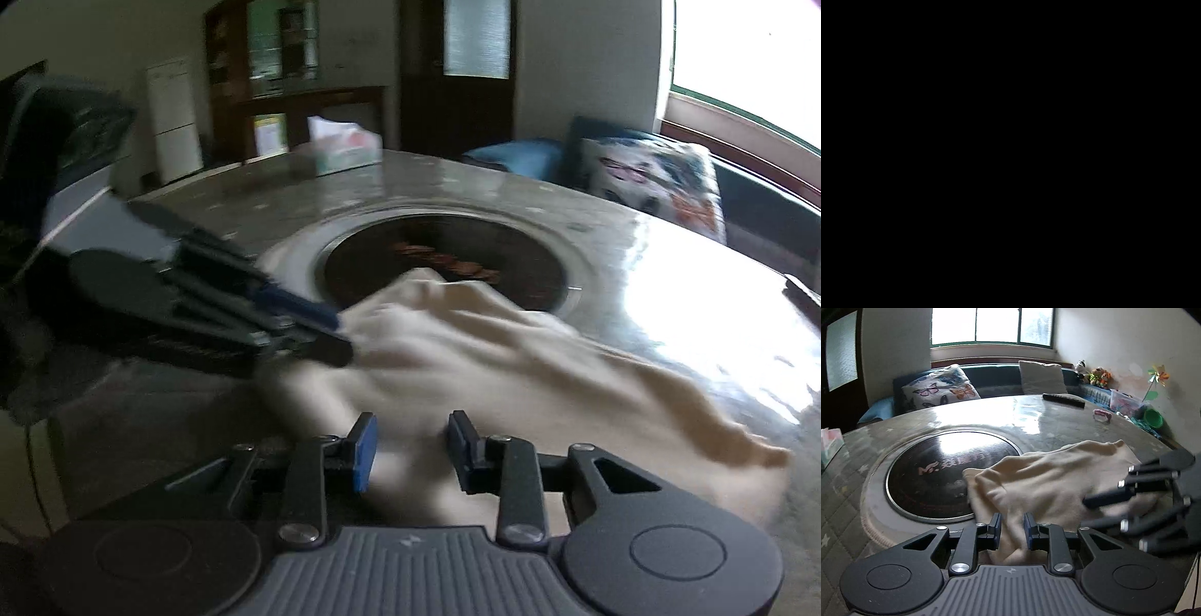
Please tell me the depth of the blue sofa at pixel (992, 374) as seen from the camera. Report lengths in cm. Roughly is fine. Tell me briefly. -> 170 cm or so.
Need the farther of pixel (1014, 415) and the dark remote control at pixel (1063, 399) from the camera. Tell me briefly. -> the dark remote control at pixel (1063, 399)
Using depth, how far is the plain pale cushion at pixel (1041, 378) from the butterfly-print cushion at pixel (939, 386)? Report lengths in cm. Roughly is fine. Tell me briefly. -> The distance is about 115 cm.
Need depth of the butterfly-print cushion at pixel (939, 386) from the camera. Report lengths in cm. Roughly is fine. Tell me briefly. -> Depth: 131 cm.
